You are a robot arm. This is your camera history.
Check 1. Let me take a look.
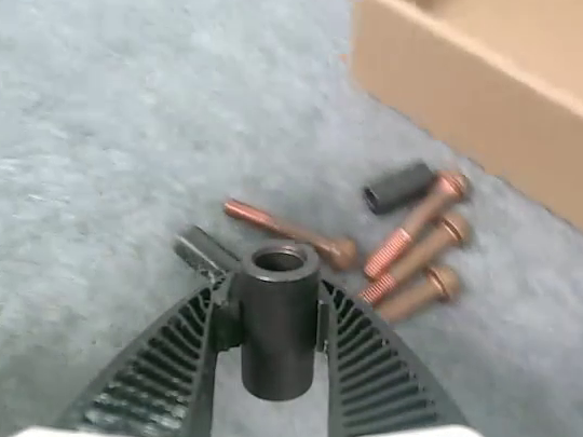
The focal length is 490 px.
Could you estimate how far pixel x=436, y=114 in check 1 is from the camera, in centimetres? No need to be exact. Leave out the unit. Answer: 26
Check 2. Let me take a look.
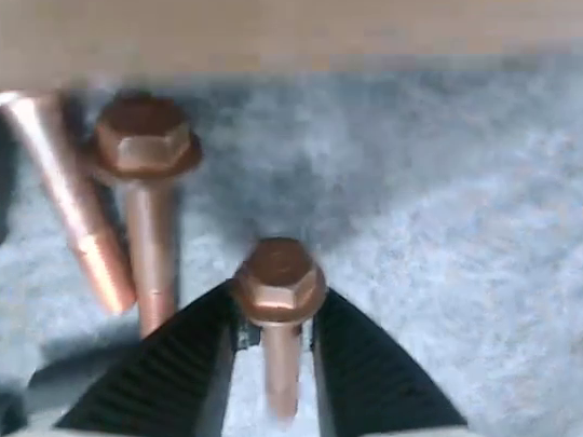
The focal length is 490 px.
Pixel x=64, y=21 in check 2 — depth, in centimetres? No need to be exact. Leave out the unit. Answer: 8
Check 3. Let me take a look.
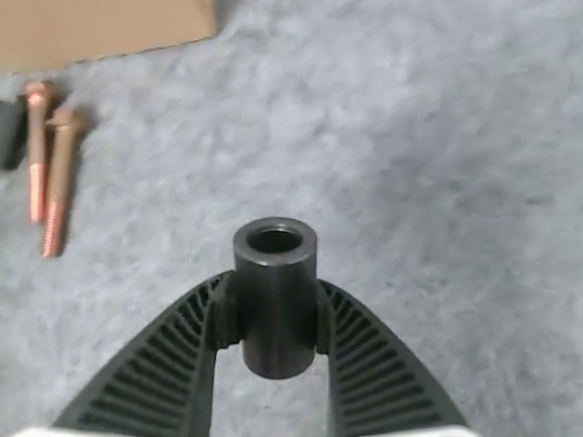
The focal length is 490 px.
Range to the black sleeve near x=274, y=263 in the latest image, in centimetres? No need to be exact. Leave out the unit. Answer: 10
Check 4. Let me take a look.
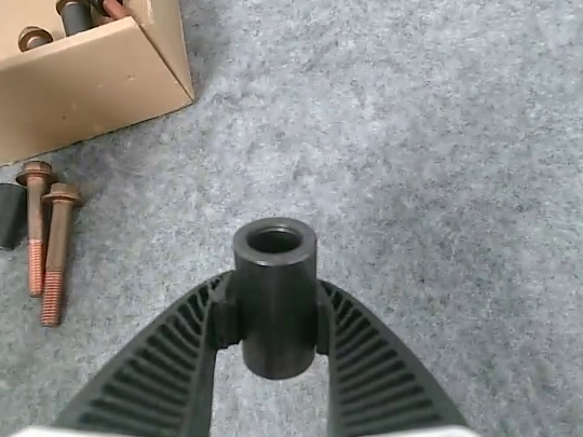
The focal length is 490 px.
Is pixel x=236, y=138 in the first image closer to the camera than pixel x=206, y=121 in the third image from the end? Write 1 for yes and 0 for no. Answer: 0
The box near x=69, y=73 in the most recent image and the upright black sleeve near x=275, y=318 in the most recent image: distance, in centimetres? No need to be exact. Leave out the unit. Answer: 19
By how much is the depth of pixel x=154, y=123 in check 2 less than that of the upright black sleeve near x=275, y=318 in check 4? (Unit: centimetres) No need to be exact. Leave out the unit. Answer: 3
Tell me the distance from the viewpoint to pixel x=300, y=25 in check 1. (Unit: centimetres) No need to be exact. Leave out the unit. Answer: 33
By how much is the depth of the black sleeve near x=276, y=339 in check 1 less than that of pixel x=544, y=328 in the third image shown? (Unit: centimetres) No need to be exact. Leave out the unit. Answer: 9
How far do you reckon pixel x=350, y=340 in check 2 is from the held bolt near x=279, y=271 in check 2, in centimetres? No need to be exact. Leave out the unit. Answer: 2
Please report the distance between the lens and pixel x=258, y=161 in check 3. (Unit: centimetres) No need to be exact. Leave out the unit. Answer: 25
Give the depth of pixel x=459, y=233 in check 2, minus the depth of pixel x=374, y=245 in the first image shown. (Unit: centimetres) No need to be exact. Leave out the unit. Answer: -12
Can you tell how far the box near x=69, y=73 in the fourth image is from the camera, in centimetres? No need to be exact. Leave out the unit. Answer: 24
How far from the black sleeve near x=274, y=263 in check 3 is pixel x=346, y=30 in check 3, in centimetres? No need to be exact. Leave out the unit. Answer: 19
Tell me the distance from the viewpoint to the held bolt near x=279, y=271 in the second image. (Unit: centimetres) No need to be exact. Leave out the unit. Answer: 11
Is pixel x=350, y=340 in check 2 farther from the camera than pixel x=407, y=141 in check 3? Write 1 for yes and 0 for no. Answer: 0
